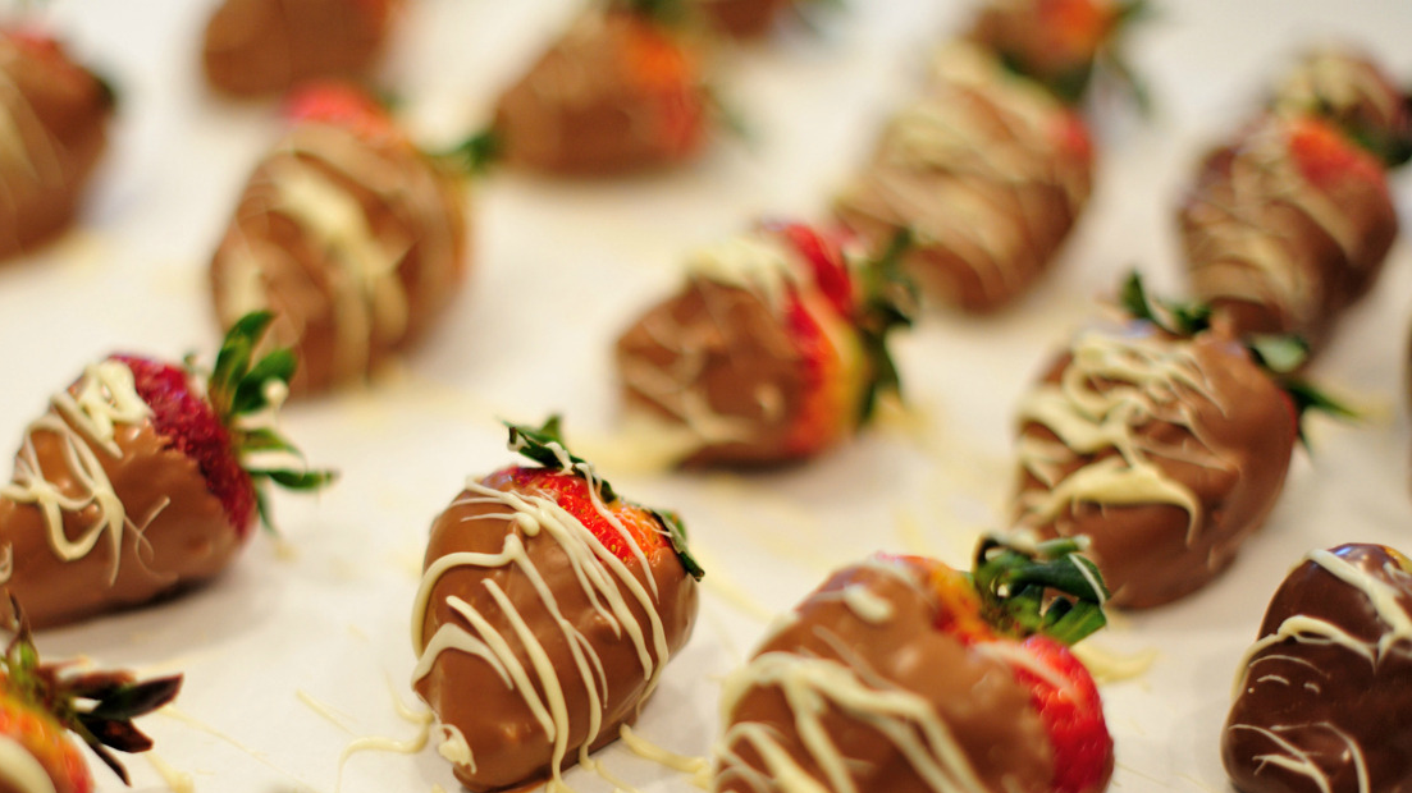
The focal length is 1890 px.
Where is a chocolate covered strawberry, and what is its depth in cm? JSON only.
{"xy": [926, 733], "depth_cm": 20.3}
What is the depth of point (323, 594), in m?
0.256
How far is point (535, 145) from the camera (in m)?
0.344
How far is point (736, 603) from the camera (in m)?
0.257
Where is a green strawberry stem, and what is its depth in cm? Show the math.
Location: (1257, 345)
Endpoints: (1123, 283), (1360, 415)
Span in the image = √((1360 − 1123)² + (415 − 283)²) = 271 px
Actual span ≈ 3.7 cm
Distance = focal length × actual span ÷ span in the image = 1890 × 3.7 ÷ 271 = 25.8 cm
